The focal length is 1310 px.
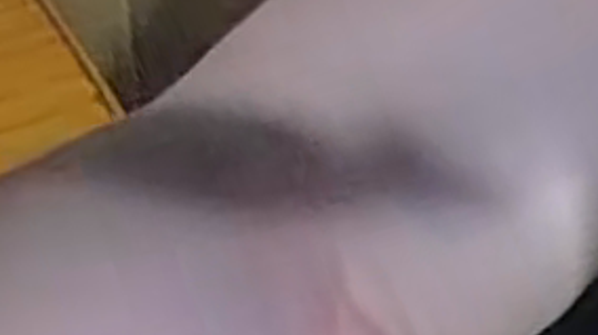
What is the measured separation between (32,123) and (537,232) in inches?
6.23

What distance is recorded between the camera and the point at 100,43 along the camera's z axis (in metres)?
0.60

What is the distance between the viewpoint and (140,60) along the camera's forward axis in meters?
0.61

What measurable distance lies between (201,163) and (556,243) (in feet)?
0.28

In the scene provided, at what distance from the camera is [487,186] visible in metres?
0.23

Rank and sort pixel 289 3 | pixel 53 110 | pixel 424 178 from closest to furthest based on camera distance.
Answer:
pixel 424 178 → pixel 289 3 → pixel 53 110

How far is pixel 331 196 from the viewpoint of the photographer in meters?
0.19

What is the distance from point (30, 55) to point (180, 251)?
0.649 feet

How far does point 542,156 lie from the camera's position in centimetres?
23.8

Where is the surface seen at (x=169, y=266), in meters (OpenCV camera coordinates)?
(-0.016, 0.013, 0.167)

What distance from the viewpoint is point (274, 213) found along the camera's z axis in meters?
0.18

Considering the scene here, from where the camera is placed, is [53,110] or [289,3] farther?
[53,110]

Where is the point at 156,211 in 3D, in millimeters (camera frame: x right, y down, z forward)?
(-19, 6, 173)

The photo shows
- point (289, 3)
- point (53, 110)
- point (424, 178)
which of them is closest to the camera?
point (424, 178)

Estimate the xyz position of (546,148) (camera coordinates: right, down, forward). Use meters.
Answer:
(0.044, -0.003, 0.238)

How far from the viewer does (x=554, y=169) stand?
241 millimetres

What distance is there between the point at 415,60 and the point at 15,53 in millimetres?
156

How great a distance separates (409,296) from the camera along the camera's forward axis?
8.14 inches

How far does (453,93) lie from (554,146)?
24 mm

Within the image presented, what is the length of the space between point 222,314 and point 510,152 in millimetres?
82

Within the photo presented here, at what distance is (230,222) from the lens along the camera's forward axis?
176 millimetres
